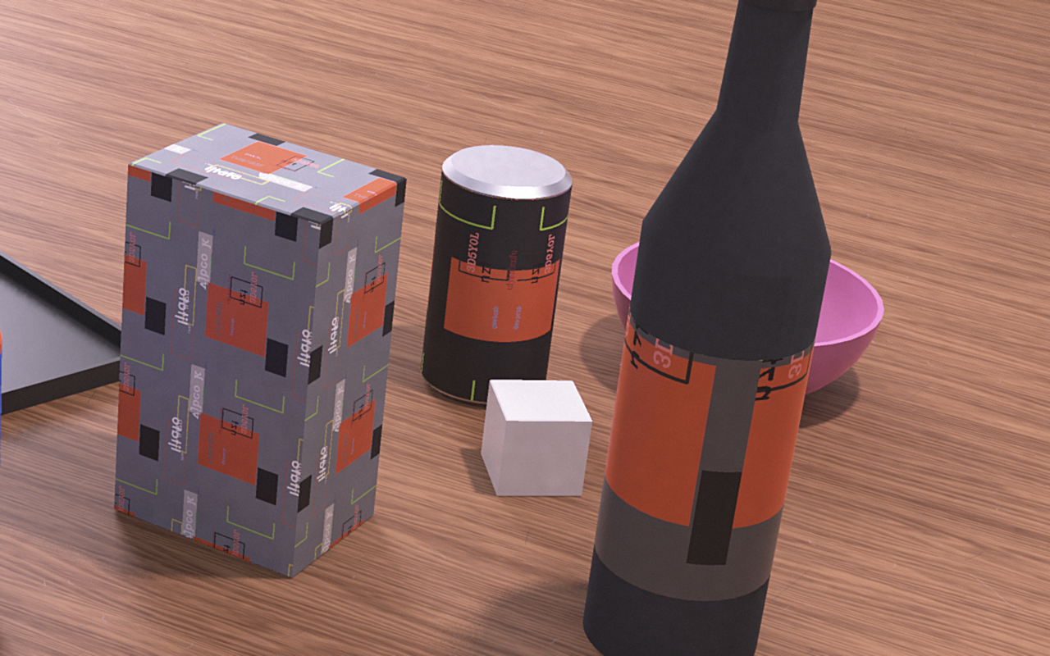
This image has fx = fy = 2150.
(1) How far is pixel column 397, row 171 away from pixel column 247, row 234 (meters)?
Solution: 0.518
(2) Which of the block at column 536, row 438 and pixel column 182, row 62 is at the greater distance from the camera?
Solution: pixel column 182, row 62
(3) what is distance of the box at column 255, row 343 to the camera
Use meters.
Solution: 0.899
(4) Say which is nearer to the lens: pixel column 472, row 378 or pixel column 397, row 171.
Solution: pixel column 472, row 378
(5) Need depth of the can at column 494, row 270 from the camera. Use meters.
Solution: 1.067
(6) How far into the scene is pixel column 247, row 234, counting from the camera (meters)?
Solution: 0.882
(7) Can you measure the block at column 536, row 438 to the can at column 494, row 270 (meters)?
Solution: 0.101
